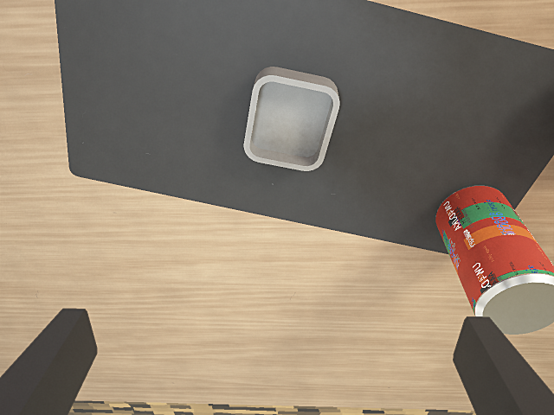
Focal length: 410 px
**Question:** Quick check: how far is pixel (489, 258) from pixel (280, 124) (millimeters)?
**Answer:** 197

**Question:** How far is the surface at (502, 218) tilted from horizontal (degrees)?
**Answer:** 90

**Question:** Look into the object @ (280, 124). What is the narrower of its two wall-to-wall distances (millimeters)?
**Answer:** 59

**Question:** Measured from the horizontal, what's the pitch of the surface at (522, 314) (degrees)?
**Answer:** 0

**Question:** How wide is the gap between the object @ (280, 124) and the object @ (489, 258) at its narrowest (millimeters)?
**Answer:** 128

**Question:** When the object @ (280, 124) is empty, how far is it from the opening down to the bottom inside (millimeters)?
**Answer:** 16

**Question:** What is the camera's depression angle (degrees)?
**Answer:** 54

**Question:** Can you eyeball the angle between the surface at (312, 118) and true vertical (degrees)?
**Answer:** 90

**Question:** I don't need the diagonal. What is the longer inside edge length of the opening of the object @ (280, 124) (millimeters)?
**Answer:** 67

